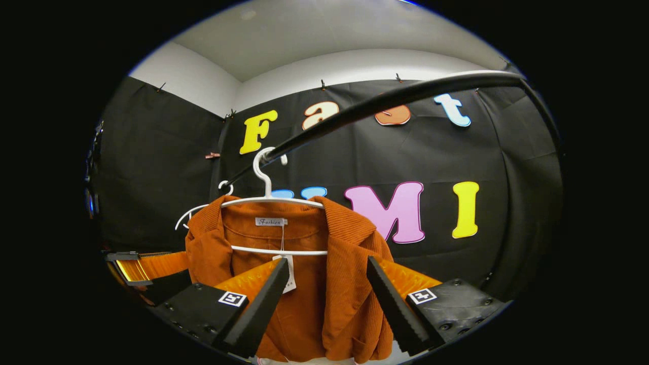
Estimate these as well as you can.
The real-world distance between the surface at (x=409, y=81) and the rail near (x=385, y=101) is approximately 1.021 metres.
Seen from the camera, of the rail near (x=385, y=101) and the surface at (x=292, y=183) the further one is the surface at (x=292, y=183).
The camera sees the surface at (x=308, y=307) at a depth of 0.214 metres.
distance from the surface at (x=430, y=163) to the surface at (x=436, y=264) is roughly 0.500 metres
The surface at (x=436, y=264) lies at roughly 0.493 metres from the camera.
The distance of the surface at (x=273, y=223) from the surface at (x=292, y=183) is about 0.512 metres.
